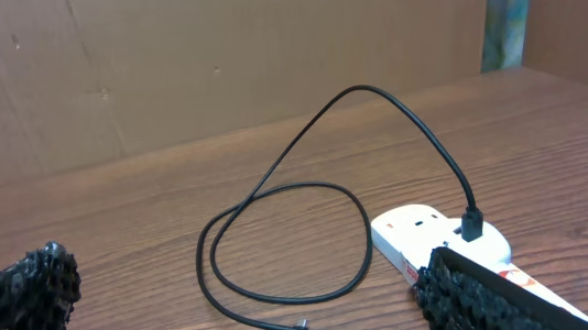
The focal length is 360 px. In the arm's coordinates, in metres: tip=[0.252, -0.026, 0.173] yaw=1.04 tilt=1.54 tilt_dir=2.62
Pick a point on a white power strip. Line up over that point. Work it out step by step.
White power strip: at (413, 229)
Where the gripper would land: below the image
Offset right in the image ≈ 0.108 m
Offset up in the image ≈ 0.174 m
Image right, in the arm's axes = (cos(yaw), sin(yaw)) = (cos(1.04), sin(1.04)) = (0.506, 0.862)
Image up, in the arm's axes = (-sin(yaw), cos(yaw)) = (-0.862, 0.506)
Move = offset right × image right + offset up × image up = 0.108 × (0.506, 0.862) + 0.174 × (-0.862, 0.506) = (-0.095, 0.181) m
New position = tip + move = (0.252, -0.026) + (-0.095, 0.181) = (0.157, 0.155) m
Distance to move = √((-0.095)² + 0.181²) = 0.204 m
Already lined up (within 0.02 m)? 0.204 ≥ 0.02, so no
